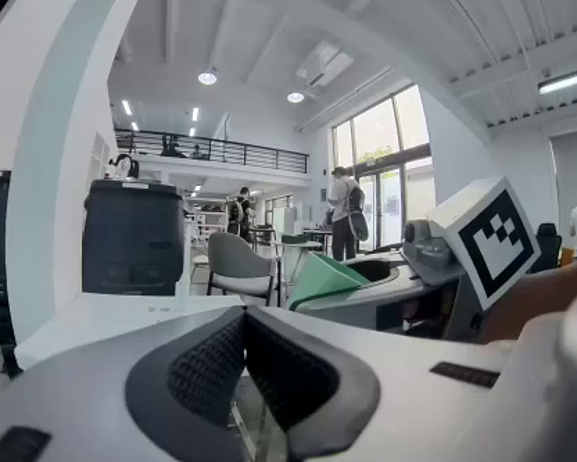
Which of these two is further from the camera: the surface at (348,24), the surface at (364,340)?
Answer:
surface at (348,24)
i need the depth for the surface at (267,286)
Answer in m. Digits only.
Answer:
1.35
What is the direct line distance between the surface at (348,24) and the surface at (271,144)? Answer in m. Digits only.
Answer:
5.75
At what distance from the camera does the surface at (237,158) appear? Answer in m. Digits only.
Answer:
6.26
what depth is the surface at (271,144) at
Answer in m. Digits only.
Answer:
6.67
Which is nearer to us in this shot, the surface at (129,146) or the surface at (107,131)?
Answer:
surface at (107,131)
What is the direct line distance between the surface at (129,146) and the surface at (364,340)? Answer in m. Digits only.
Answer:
6.80
